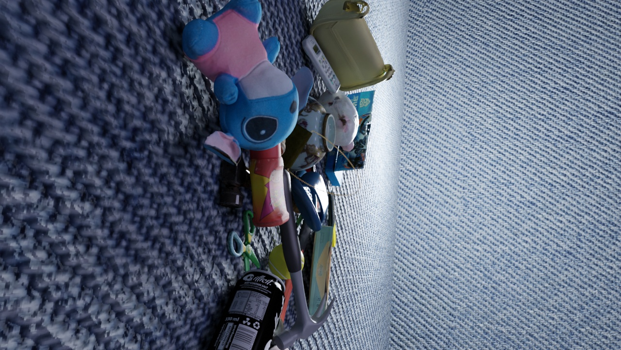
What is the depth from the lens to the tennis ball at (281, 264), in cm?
81.1
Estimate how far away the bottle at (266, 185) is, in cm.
65.5
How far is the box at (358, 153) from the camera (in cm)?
119.9
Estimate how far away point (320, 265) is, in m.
1.00
